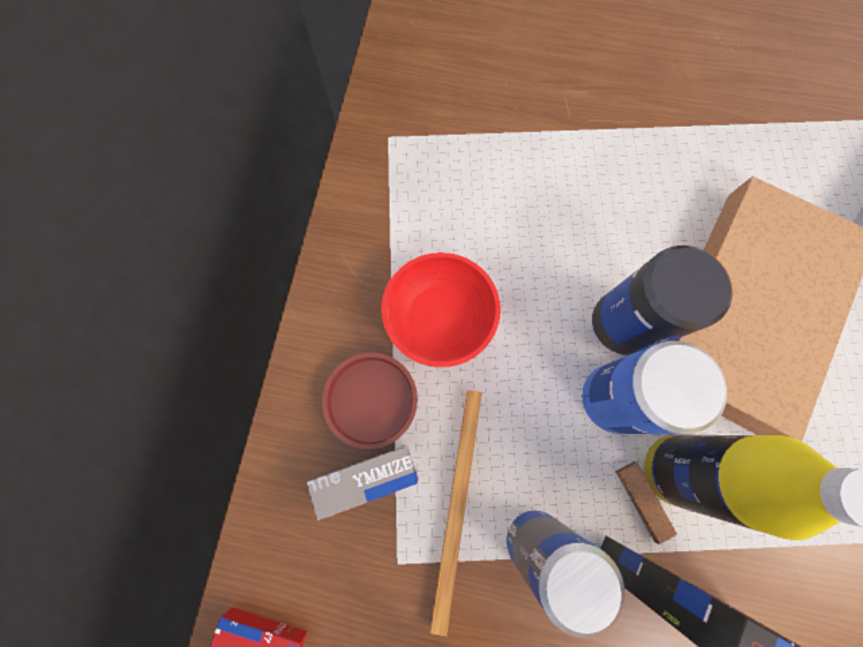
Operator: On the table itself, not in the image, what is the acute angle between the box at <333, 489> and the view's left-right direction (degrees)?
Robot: 19
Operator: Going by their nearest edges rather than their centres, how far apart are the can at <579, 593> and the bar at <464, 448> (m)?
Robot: 0.041
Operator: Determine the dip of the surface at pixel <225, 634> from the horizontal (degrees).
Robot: 0
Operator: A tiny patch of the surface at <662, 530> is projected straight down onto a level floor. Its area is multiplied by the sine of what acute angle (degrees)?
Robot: 89
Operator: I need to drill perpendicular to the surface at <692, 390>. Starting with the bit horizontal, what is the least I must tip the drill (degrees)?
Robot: 90
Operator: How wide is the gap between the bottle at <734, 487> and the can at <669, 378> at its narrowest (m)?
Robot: 0.020
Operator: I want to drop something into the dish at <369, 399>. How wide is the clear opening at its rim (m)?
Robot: 0.080
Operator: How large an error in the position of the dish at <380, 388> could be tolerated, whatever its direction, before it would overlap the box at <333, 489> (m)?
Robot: 0.006
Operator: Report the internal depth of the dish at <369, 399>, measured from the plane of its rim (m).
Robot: 0.013
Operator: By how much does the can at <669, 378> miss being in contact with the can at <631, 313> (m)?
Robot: 0.010
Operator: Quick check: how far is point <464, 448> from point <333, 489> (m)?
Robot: 0.119
